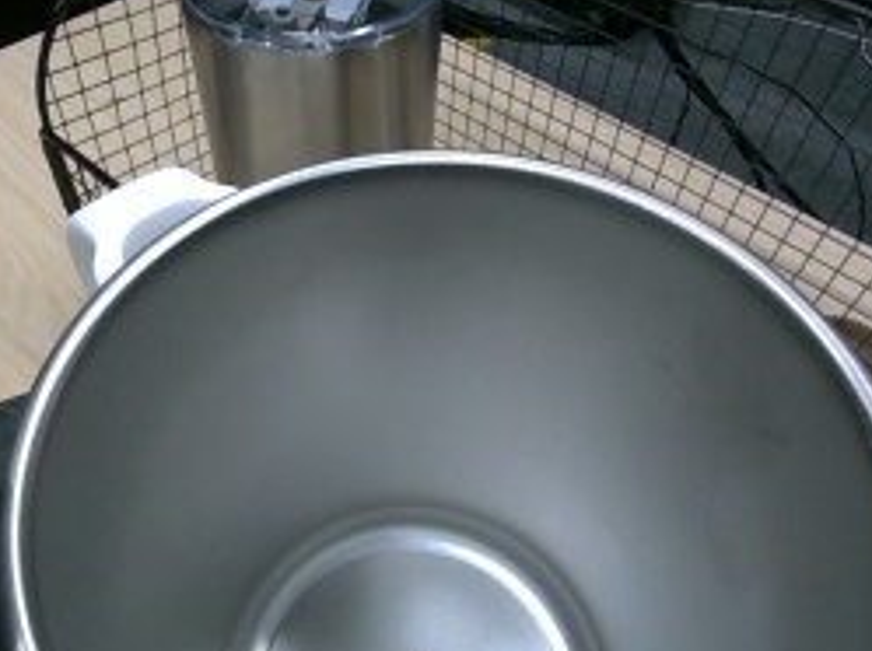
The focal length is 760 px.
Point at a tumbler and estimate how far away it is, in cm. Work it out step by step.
Location: (313, 54)
Endpoints: (194, 66), (436, 66)
Apparent size = 436 - 194 = 242 px
True size ≈ 7.9 cm
Distance = focal length · true size / apparent size = 760 · 7.9 / 242 = 24.8 cm
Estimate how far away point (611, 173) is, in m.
0.47
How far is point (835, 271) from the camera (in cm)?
41.5
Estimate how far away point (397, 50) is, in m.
0.23
